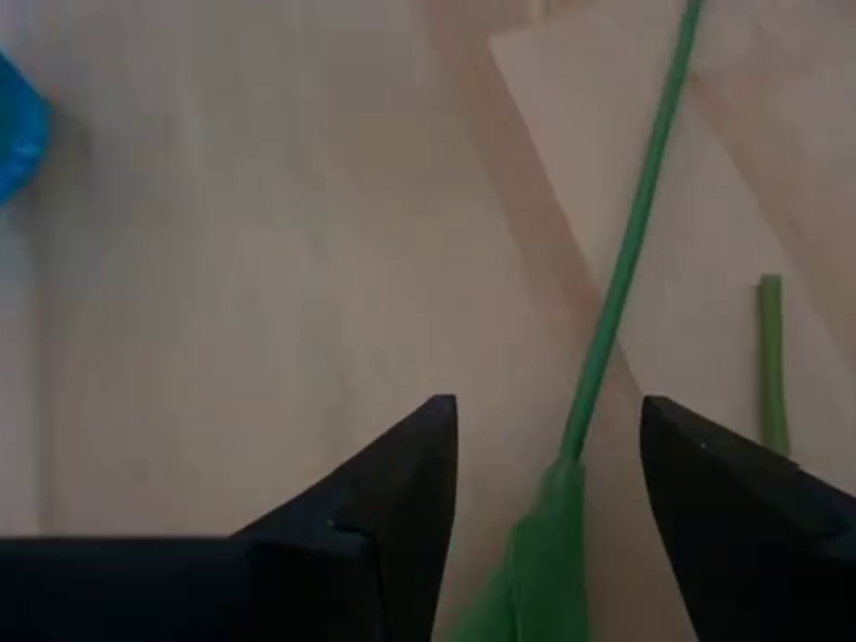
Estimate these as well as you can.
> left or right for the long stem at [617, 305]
right
